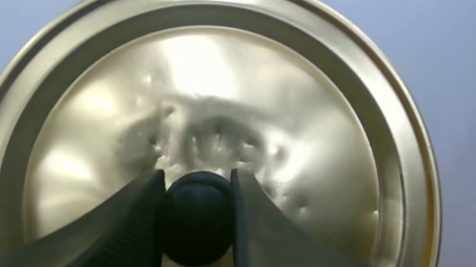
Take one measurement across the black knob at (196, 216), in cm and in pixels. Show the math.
Real size ≈ 2.9 cm
Opposite edges: (196, 172), (196, 266)
Apparent size = 266 - 172 = 94 px
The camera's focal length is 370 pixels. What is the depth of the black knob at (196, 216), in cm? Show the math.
Distance from the camera = focal length * real size / apparent size = 370 * 2.9 / 94 = 11.4 cm
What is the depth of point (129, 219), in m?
0.090
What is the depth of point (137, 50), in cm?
15.3
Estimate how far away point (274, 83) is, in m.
0.151
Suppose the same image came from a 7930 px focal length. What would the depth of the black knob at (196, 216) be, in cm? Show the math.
Distance from the camera = focal length * real size / apparent size = 7930 * 2.9 / 94 = 244.6 cm
